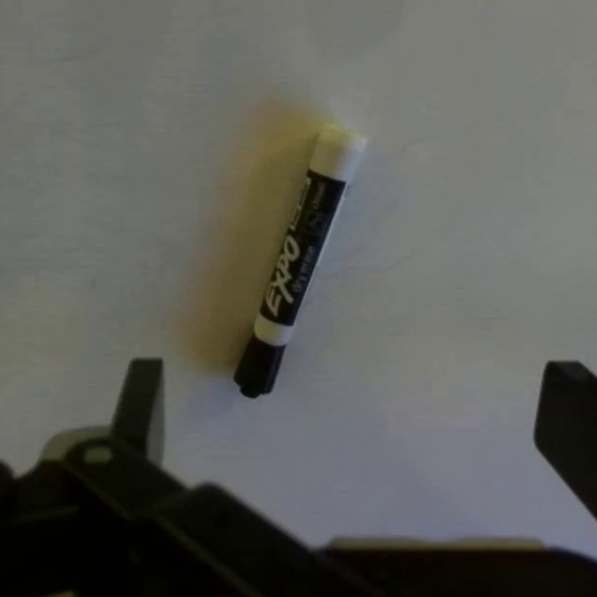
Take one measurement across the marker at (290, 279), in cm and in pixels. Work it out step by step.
Physical size ≈ 12.6 cm
Edges: (250, 397), (343, 129)
Size in the image = √((343 - 250)² + (397 - 129)²) = 284 px
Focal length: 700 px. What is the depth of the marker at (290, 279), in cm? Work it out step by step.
Distance = focal length · physical size / size in the image = 700 · 12.6 / 284 = 31.1 cm
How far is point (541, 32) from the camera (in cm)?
28.4
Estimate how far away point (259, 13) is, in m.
0.27
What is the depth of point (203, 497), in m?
0.10
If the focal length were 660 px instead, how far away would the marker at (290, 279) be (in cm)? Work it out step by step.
Distance = focal length · physical size / size in the image = 660 · 12.6 / 284 = 29.3 cm
